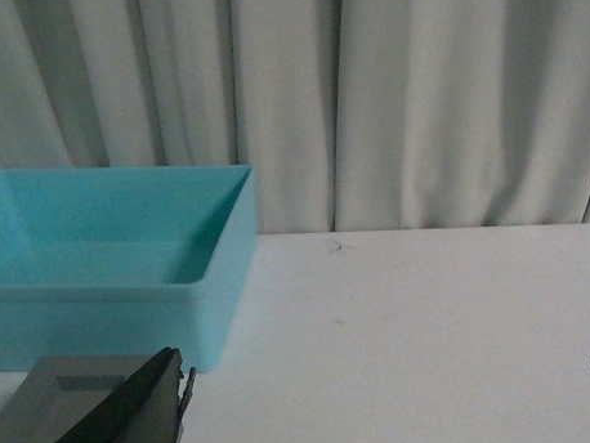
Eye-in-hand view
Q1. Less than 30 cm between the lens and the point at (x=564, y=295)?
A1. No

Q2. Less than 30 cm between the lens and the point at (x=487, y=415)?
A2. No

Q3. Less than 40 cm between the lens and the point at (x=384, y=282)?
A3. No

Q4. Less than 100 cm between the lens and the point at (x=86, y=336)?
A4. Yes

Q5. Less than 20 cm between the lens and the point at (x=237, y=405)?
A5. No

